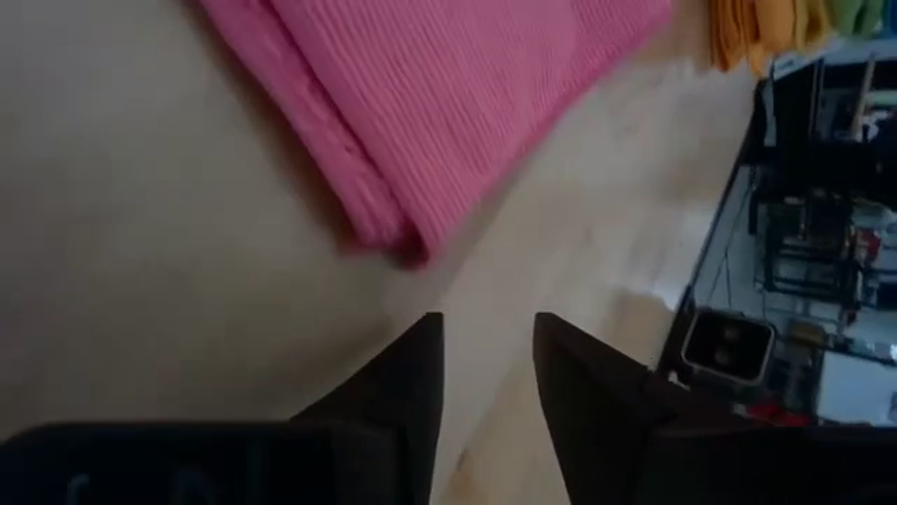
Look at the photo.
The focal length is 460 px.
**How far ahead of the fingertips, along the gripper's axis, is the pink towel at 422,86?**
8 mm

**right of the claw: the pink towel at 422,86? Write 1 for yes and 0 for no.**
0

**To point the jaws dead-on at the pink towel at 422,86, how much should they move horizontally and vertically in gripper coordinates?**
left: 17 mm, then up: 57 mm

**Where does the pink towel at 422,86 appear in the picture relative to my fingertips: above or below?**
above

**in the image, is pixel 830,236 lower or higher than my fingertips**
higher

